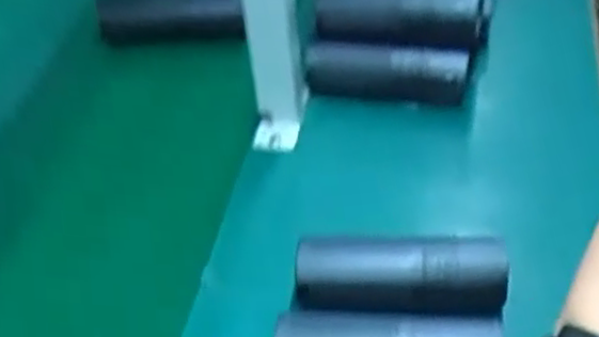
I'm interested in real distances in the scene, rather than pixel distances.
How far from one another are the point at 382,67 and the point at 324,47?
63 millimetres

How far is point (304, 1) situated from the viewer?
33.62 inches

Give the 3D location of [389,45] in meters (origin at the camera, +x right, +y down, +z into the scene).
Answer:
(0.092, -0.125, 0.834)

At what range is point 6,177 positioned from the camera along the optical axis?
6.063 feet

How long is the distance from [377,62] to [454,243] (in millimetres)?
276

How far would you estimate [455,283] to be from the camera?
624 millimetres

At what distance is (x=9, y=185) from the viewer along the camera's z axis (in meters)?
1.824

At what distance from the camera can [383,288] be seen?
0.636 metres

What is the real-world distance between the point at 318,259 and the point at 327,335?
0.085 m

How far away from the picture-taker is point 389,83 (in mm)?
844

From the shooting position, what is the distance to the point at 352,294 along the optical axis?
2.106 ft

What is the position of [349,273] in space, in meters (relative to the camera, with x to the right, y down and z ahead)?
(0.040, 0.082, 0.636)

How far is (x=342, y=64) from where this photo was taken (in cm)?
84.3

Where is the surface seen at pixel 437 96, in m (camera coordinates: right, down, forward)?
(0.143, -0.075, 0.844)

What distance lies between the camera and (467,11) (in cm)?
82.3

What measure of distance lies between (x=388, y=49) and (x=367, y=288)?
0.295m
